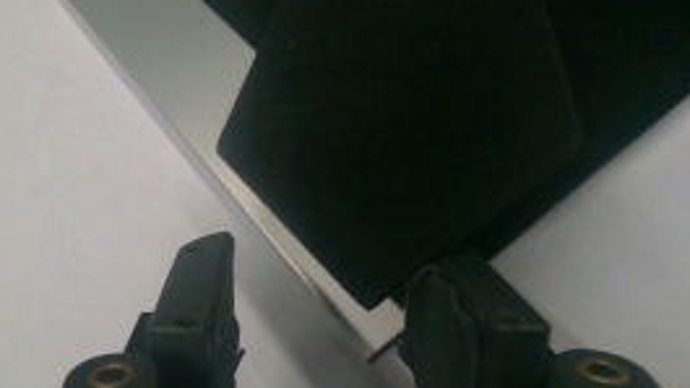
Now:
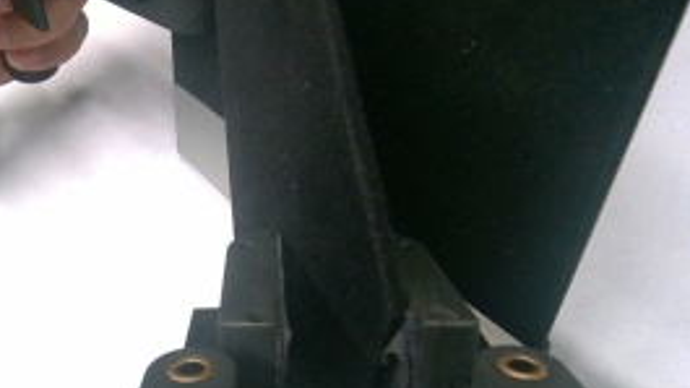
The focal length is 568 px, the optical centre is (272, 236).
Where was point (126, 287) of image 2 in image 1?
[53, 87]
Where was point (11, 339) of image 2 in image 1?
out of view
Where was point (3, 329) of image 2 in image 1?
out of view
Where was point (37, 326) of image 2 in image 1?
out of view
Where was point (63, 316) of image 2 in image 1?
out of view
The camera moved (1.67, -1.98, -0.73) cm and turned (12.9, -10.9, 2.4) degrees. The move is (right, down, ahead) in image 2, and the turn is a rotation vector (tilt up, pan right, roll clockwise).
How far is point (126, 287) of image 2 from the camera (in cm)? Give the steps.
In image 1: (53, 87)
Lens distortion: small
With the camera's turn undone = (53, 87) rotated by (-12.9, 10.9, -2.4) degrees = (172, 229)
Parallax in y = 229 - 287 = -58 px
Pixels from centre = 229 - 236 = -7 px
Depth = (focal length × move down - pixels from centre × move ahead) / parallax = (568 × (-1.98) - (-7) × (-0.73)) / (-58) = (-1124.64 - 5.11) / (-58) = -1129.75 / (-58) = 19.5 cm
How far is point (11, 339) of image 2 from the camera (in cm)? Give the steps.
In image 1: out of view, so can't triangulate
Estimated depth ≈ 20.3 cm
